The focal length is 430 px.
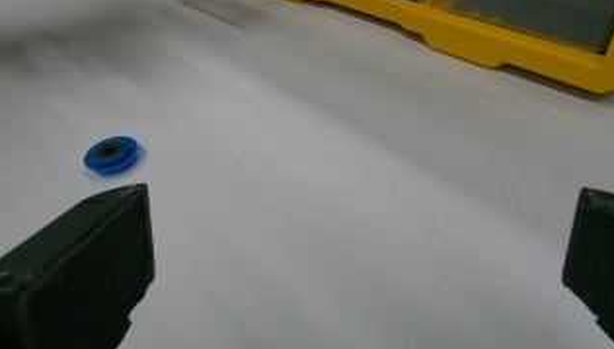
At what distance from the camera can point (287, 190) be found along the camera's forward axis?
21.8 centimetres

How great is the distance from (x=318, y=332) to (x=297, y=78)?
18.2 centimetres

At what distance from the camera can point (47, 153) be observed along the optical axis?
257mm

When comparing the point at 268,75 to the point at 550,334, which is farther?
the point at 268,75

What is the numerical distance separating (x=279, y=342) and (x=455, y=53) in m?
0.231

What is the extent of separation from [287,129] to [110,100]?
0.436 ft

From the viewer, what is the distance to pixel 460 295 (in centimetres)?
16.8

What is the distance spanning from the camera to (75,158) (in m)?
0.251

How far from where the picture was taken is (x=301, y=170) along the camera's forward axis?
8.94 inches

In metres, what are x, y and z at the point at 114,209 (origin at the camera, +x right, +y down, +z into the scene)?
(-0.035, 0.006, 0.079)

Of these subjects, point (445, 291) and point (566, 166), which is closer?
point (445, 291)

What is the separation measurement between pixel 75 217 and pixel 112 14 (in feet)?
1.292

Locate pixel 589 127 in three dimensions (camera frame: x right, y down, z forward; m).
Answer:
(0.158, -0.026, 0.232)

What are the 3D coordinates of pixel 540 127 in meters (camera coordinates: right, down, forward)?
(0.132, -0.027, 0.236)

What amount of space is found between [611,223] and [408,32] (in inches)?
11.02

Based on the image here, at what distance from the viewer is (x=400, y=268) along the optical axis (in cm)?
17.9

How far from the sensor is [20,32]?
390 mm

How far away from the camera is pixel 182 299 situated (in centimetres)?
17.8

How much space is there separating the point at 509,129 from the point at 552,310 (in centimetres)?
11.2

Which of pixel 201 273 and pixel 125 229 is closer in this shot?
pixel 125 229

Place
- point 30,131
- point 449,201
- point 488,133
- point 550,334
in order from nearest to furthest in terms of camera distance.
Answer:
point 550,334
point 449,201
point 488,133
point 30,131

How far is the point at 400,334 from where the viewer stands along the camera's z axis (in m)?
0.159

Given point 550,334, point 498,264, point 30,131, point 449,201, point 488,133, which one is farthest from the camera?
point 30,131
